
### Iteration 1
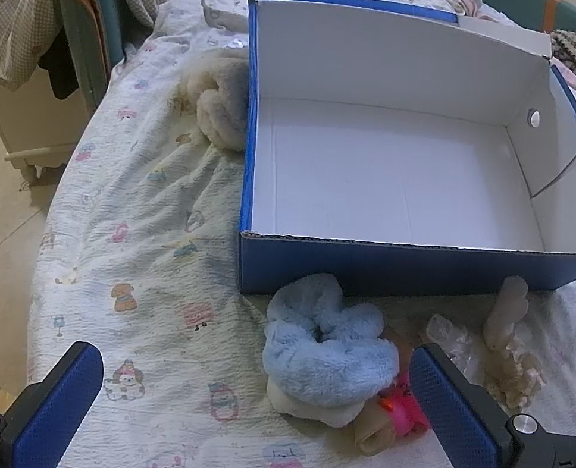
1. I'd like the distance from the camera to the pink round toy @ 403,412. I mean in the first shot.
20.7cm
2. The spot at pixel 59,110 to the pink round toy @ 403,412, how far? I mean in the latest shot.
93.8cm

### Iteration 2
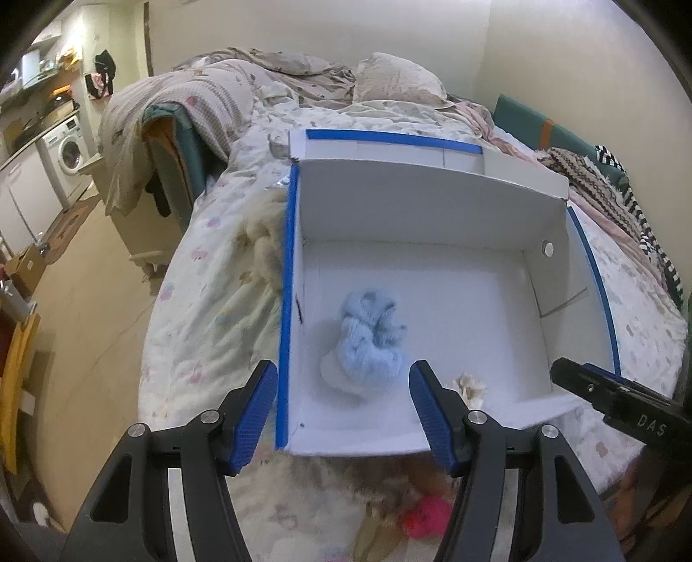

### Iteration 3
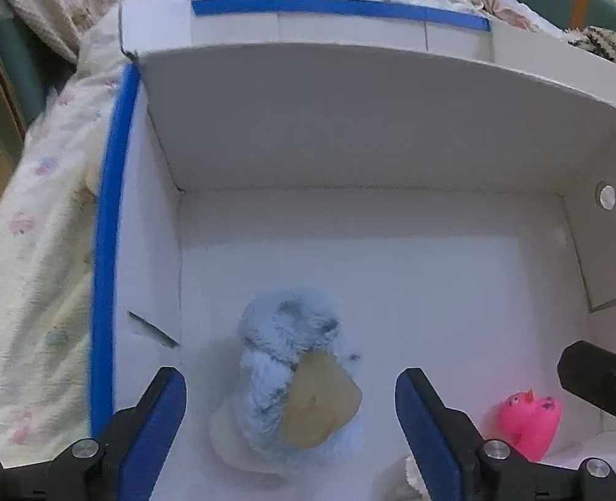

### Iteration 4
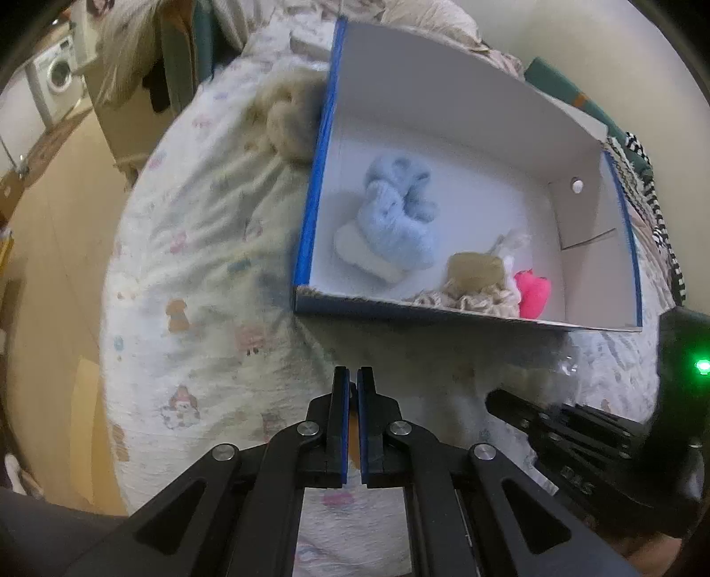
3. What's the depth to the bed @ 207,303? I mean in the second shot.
29.3cm
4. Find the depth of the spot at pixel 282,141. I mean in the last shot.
23.2cm
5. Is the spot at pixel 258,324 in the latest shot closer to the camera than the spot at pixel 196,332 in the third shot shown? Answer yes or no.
yes
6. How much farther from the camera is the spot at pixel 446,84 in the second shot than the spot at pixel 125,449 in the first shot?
106.0cm
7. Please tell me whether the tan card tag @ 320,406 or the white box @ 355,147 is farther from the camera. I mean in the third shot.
the white box
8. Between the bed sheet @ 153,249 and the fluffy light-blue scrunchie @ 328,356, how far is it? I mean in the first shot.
17.7cm
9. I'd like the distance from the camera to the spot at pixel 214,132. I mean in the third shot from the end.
41.3cm
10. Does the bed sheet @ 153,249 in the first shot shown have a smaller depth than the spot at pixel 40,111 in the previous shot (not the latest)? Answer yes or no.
yes
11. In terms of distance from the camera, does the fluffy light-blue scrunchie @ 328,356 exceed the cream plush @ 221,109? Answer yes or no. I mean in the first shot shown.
no
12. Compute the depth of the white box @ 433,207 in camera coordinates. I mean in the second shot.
26.8cm
